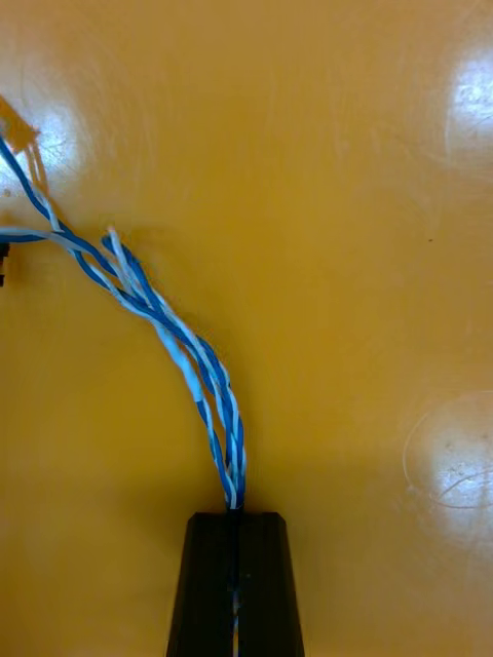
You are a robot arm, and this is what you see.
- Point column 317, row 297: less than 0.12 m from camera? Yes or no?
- Yes
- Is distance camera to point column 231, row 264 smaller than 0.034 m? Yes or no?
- No
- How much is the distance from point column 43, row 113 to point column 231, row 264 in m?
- That's roughly 0.042 m.
